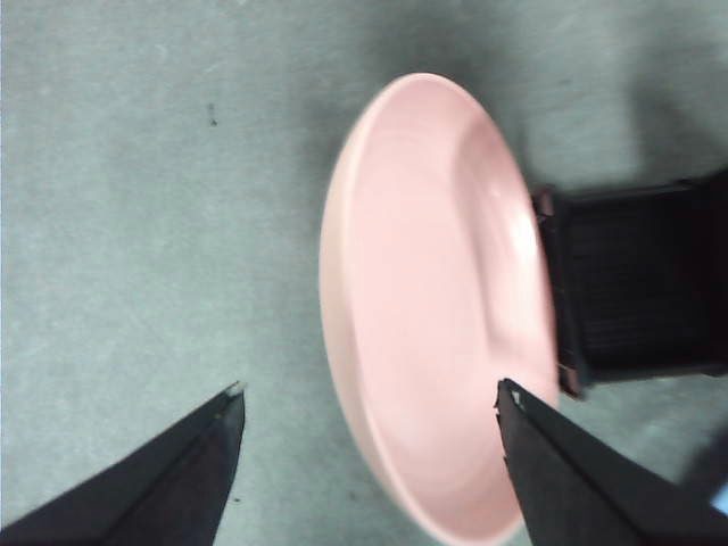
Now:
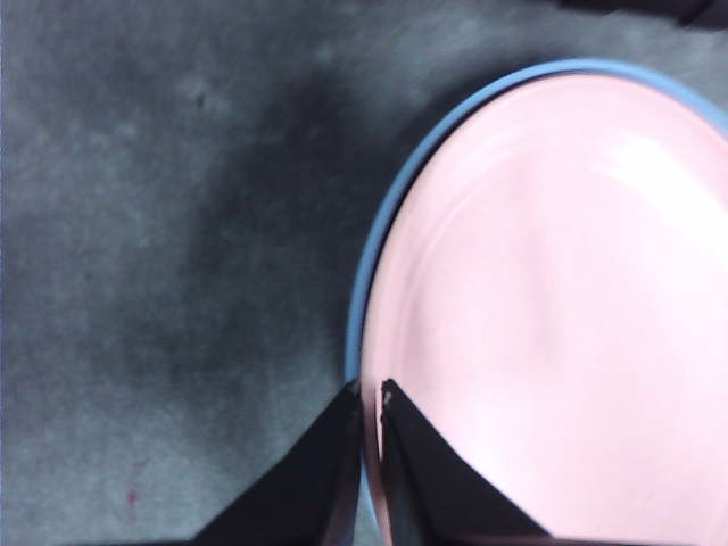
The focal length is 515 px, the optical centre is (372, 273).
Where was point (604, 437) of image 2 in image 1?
out of view
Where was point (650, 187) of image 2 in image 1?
out of view
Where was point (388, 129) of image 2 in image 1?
[687, 463]
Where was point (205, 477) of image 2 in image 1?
out of view
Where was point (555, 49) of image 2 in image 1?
out of view
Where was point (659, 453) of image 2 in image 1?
out of view
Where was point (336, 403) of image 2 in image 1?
on the gripper
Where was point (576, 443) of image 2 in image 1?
out of view
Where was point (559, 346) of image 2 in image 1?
out of view
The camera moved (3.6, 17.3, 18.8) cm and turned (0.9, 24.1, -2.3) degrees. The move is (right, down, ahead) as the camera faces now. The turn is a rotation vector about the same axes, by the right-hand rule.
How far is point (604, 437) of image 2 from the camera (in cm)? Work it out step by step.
In image 1: out of view, so can't triangulate
Depth by eye ≈ 18.9 cm
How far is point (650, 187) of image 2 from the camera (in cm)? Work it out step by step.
In image 1: out of view, so can't triangulate
Depth by eye ≈ 20.7 cm
